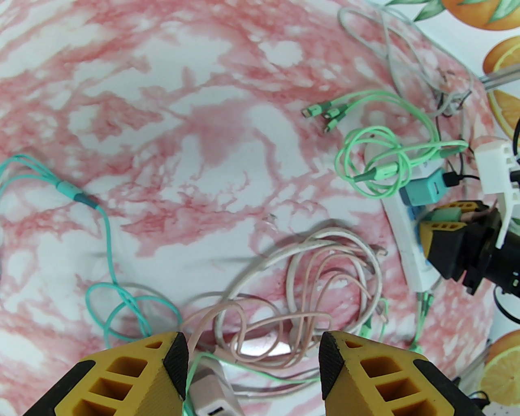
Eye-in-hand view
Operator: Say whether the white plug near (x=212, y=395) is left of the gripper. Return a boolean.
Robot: True
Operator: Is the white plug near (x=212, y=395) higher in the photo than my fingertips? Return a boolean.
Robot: False.
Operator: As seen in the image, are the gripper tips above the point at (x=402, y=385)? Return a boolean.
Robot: True.
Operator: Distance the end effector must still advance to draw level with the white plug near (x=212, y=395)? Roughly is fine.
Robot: 2 cm.
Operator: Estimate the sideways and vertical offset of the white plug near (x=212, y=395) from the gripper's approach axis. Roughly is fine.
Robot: 2 cm to the left and 11 cm down.
